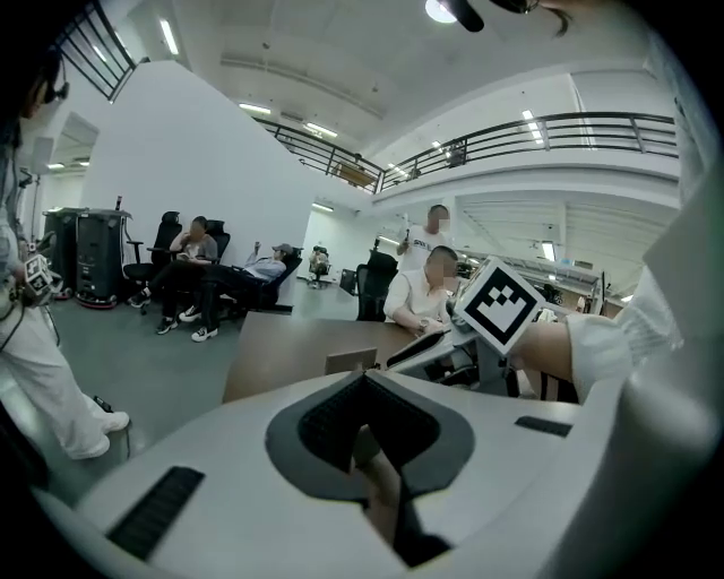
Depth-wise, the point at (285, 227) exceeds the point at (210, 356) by 1.00 m.
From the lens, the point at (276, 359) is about 0.39 m away.
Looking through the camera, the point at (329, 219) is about 4.76 m away.
